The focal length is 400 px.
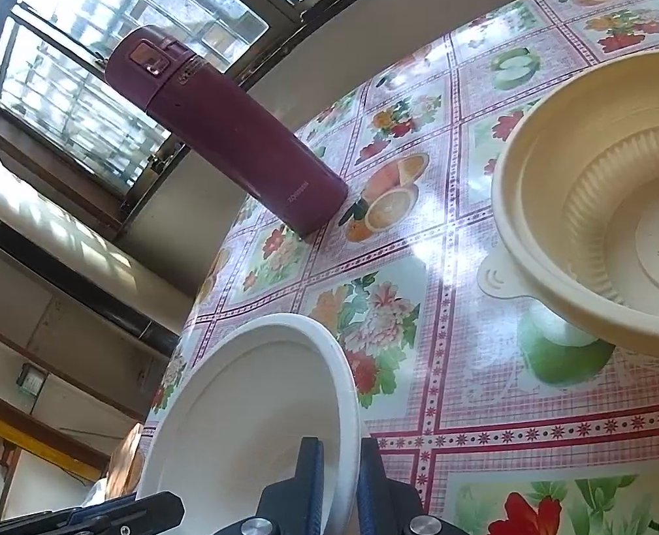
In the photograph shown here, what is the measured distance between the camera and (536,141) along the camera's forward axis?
139mm

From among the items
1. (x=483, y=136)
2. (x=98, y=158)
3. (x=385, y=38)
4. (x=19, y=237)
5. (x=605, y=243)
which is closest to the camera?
(x=605, y=243)

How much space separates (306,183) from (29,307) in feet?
6.502

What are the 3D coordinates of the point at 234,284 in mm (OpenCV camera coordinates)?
(-95, 16, 395)

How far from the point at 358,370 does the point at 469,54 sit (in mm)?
345

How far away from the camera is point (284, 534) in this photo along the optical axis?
0.231 feet

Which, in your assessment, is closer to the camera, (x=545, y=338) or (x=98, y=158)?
(x=545, y=338)

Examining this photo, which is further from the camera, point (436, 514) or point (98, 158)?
point (98, 158)

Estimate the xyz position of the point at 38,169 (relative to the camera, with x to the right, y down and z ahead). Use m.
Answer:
(-1.437, -0.575, 1.599)

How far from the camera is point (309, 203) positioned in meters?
0.328

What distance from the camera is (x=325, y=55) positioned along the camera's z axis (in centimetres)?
108.4

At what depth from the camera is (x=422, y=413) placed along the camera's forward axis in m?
0.153

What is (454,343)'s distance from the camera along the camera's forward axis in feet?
0.541

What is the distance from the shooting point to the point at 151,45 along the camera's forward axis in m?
0.242

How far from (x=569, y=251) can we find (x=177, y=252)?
6.496 feet

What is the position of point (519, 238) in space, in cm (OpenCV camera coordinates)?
(5.6, -1.1, 11.1)

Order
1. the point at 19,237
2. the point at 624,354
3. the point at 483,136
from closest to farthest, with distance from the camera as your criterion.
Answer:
the point at 624,354, the point at 483,136, the point at 19,237

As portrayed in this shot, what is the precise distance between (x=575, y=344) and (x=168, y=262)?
2.077 metres

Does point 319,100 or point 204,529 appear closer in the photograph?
point 204,529

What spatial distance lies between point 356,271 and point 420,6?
0.990 meters

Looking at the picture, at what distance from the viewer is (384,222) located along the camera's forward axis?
0.269 metres

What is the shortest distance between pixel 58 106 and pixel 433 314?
6.753 ft

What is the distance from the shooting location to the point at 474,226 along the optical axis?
203 millimetres
